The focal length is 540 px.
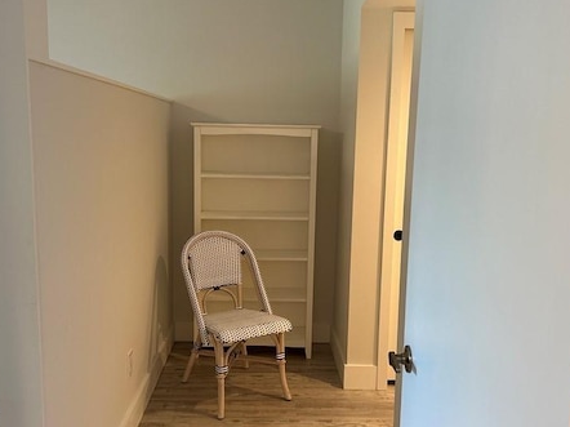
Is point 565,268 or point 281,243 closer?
point 565,268

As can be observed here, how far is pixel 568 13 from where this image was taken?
0.61 meters

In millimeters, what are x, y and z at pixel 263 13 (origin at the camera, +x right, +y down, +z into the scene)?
(-141, -1323, 3579)

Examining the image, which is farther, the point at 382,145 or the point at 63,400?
the point at 382,145

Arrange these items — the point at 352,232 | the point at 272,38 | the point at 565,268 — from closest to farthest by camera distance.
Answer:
the point at 565,268, the point at 352,232, the point at 272,38

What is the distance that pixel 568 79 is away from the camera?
2.00 feet

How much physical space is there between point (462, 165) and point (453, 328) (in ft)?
0.96

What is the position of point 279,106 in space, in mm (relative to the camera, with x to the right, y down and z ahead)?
(-40, -727, 3664)

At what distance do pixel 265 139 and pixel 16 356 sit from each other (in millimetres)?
2428

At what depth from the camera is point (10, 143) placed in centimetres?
140

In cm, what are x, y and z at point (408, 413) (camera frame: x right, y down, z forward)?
(30, 49, 130)

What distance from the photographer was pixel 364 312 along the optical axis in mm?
3072

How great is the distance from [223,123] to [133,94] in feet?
3.77

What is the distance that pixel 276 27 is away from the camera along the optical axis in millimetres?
3594

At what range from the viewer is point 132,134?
8.27ft

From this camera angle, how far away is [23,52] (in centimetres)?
137

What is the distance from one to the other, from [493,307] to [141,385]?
233 cm

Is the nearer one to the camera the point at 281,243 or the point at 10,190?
the point at 10,190

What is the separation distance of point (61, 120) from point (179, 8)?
221 cm

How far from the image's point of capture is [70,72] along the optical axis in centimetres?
168

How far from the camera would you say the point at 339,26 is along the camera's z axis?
361cm

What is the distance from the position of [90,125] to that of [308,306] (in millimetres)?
2030

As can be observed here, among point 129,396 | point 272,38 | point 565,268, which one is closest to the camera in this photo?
point 565,268
